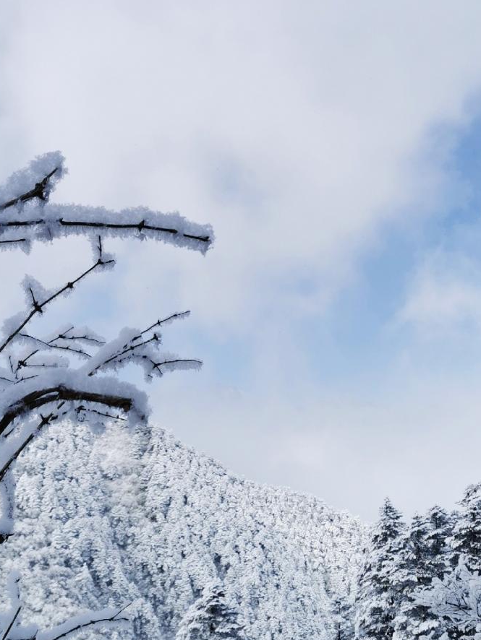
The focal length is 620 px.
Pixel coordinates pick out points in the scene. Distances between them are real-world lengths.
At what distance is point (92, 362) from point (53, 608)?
5655 cm

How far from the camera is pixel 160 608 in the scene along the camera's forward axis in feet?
223

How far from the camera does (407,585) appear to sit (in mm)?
19276

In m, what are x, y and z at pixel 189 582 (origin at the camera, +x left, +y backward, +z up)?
(5.72, -72.58, -29.63)

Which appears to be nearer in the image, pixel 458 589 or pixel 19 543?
pixel 458 589

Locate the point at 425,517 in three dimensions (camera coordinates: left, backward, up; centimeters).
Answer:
(-608, -2067, -643)

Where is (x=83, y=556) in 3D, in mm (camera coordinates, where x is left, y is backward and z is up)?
(15865, -64675, -23758)

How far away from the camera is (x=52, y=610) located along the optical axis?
50.6 m

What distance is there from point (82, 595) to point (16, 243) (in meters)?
62.4

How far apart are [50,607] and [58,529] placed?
16310mm

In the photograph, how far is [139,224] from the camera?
1.35 meters

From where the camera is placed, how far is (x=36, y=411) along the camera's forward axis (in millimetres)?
1524

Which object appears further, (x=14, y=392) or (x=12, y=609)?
(x=12, y=609)

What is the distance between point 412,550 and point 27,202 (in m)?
20.9

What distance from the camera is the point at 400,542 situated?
66.4 feet

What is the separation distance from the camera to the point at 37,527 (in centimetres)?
6646

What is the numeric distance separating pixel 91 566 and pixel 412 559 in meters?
52.1

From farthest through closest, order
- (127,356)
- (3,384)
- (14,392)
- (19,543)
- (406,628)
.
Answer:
(19,543) → (406,628) → (3,384) → (127,356) → (14,392)

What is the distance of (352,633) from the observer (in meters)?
26.6

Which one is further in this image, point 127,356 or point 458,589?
point 458,589

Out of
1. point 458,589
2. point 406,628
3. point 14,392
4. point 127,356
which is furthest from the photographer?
point 406,628

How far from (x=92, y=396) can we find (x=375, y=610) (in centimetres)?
2098

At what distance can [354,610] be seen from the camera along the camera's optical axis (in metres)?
24.2
